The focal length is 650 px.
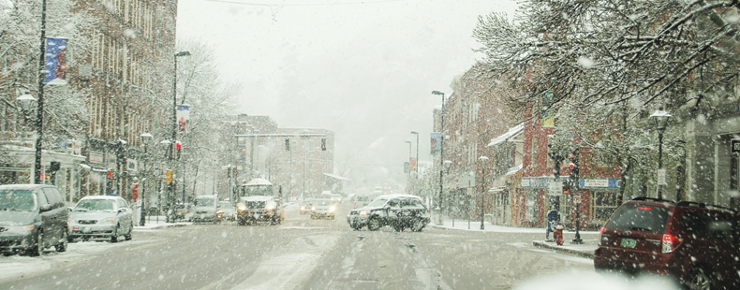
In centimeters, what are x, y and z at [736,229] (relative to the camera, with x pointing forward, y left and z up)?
(1109, -626, -145)

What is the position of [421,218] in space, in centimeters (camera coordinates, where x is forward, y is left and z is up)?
(3097, -243, -350)

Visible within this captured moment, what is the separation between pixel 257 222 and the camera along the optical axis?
129 ft

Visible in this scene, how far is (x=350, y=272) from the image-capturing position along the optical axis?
12.9 m

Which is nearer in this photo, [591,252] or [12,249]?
[12,249]

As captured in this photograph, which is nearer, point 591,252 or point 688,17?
point 688,17

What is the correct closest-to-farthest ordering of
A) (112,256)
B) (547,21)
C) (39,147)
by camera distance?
(547,21), (112,256), (39,147)

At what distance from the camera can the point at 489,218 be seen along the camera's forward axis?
4762 centimetres

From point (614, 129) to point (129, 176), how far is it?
29378mm

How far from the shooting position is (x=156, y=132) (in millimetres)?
49250

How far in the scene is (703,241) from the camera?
1050cm

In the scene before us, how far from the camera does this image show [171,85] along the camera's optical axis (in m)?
48.7

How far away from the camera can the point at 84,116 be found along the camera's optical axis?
3216 cm

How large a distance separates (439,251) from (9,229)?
11.2m

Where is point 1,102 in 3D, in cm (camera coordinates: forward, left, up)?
(2836, 1607, 186)

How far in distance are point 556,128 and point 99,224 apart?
60.9ft

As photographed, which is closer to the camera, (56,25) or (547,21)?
(547,21)

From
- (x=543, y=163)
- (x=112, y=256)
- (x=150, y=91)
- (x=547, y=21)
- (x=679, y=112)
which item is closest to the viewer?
(x=547, y=21)

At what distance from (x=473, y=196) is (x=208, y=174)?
77.9 ft

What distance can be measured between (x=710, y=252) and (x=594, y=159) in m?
20.7

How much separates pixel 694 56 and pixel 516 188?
3054 cm

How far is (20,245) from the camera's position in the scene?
15.5m

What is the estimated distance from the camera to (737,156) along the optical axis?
23.2m
